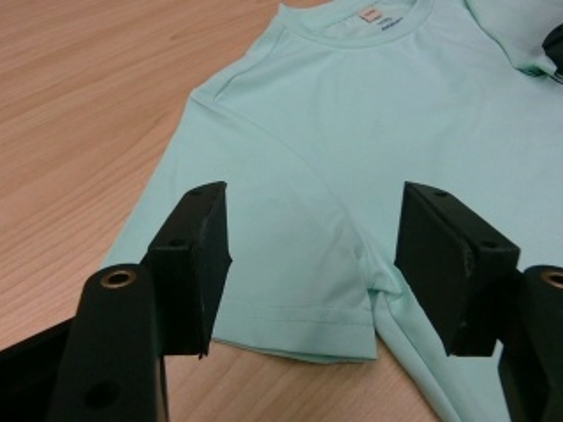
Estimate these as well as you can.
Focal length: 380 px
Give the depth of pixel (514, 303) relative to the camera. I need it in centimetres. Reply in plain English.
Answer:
In this image, the depth of pixel (514, 303) is roughly 7.3 centimetres.
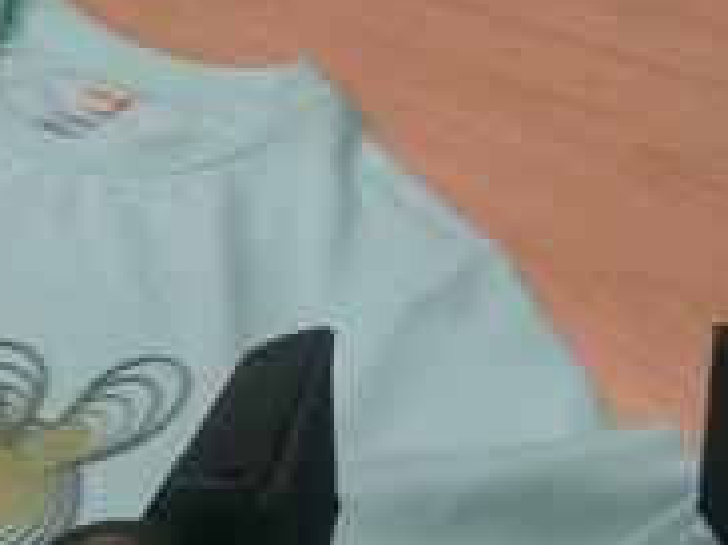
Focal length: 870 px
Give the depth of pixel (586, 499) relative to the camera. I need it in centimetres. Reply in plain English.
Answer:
In this image, the depth of pixel (586, 499) is roughly 19.7 centimetres.
